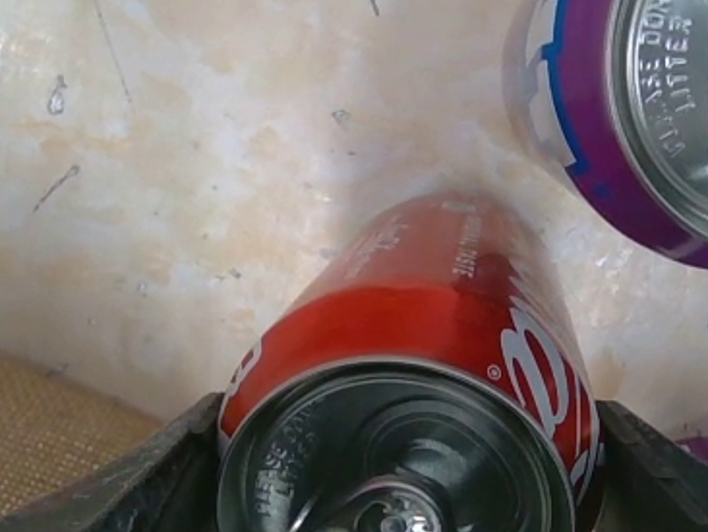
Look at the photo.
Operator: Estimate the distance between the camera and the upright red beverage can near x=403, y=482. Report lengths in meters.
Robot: around 0.106 meters
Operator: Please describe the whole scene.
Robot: A red drink can with white lettering sits between two dark gripper fingers, seen from above. Part of a purple can is visible at the upper right. They are on a pale, mottled, scuffed surface, with a brown woven-looking area at the lower left.
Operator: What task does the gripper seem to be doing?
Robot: Grasping a drink can.
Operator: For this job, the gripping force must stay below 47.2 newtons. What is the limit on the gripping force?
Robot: 47.2 newtons.
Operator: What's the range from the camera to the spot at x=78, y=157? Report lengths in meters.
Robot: around 0.226 meters
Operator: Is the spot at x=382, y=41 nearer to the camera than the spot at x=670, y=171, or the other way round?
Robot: the spot at x=670, y=171
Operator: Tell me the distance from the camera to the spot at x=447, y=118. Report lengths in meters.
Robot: around 0.210 meters
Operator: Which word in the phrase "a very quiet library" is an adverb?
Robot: The adverb is "very".
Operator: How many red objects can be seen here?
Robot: There is one red object.
